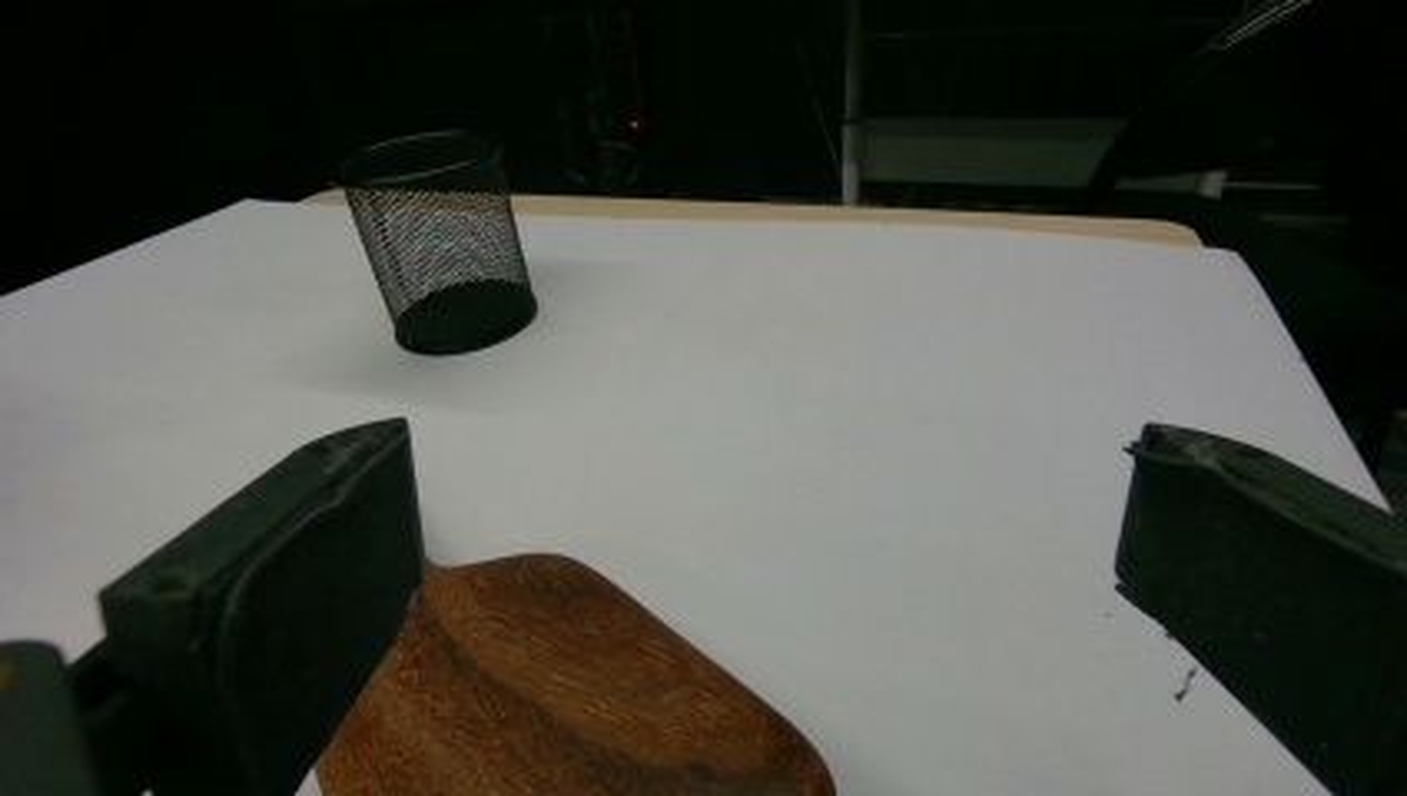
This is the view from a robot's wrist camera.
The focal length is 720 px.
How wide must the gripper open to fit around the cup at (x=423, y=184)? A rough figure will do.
76mm
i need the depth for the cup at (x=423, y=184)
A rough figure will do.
340mm
